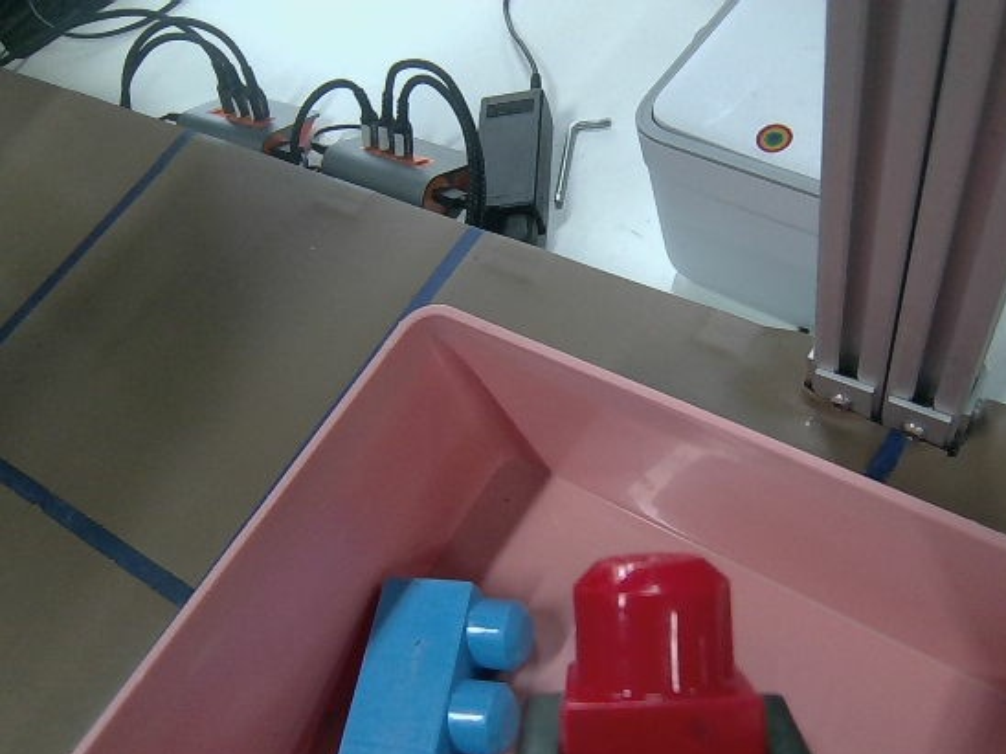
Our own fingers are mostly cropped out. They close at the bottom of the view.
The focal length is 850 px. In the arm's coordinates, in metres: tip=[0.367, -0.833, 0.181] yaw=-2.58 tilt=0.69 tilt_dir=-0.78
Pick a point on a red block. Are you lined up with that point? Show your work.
Red block: at (663, 738)
Spot straight below the gripper: (654, 747)
Error right in the image ≈ 0.006 m
Error up in the image ≈ -0.006 m
Image right, in the arm's axes = (cos(yaw), sin(yaw)) = (cos(-2.58), sin(-2.58)) = (-0.846, -0.533)
Image up, in the arm's axes = (-sin(yaw), cos(yaw)) = (0.533, -0.846)
Move = error right × image right + error up × image up = 0.006 × (-0.846, -0.533) + (-0.006) × (0.533, -0.846) = (-0.008, 0.002) m
Goal = tip + move = (0.367, -0.833) + (-0.008, 0.002) = (0.359, -0.831) m
Distance to move = √((-0.008)² + 0.002²) = 0.008 m
Lined up (within 0.02 m)? 0.008 < 0.02, so yes
